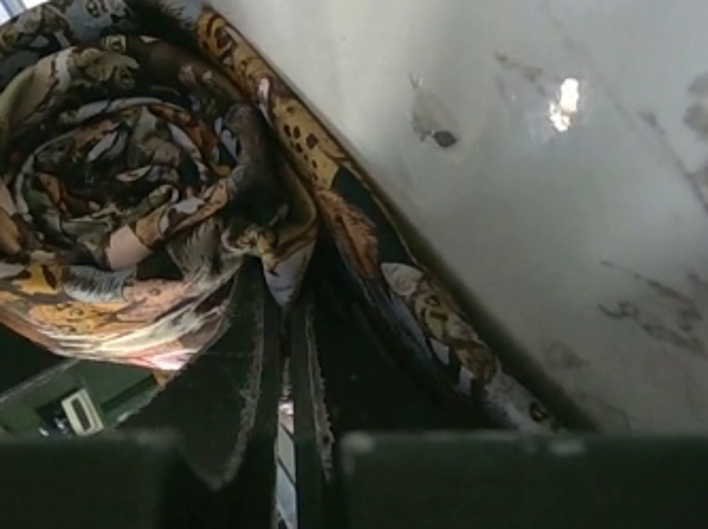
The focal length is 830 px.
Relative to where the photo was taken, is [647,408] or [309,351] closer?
[647,408]

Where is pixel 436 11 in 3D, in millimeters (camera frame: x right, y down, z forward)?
(7, -21, 69)

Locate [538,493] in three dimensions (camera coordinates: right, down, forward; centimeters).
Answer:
(0.7, 0.9, 3.5)

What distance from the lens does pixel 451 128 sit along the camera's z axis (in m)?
0.079

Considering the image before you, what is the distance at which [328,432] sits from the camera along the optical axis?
0.261ft

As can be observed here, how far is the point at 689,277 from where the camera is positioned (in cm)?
6.0

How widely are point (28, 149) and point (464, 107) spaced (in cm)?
8.1

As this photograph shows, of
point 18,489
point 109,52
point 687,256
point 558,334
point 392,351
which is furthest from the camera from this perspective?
point 109,52

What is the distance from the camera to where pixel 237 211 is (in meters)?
0.123

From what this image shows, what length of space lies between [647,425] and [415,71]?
0.039 metres

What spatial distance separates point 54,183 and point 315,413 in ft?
0.208

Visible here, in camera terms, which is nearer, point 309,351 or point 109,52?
point 309,351

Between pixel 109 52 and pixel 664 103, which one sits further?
pixel 109 52

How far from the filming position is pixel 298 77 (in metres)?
0.110

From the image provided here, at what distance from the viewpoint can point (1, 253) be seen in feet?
0.406

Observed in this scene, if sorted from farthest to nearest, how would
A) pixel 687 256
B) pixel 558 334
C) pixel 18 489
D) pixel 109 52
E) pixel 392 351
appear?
pixel 109 52 > pixel 392 351 > pixel 558 334 > pixel 687 256 > pixel 18 489

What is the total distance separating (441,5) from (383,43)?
14mm

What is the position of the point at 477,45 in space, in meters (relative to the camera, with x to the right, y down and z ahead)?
(0.010, -0.018, 0.067)

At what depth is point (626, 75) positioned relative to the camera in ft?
0.174

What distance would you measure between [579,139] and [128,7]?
9.6 centimetres

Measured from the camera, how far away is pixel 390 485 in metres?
0.036

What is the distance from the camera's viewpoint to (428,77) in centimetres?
7.7

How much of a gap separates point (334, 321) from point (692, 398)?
0.056 metres
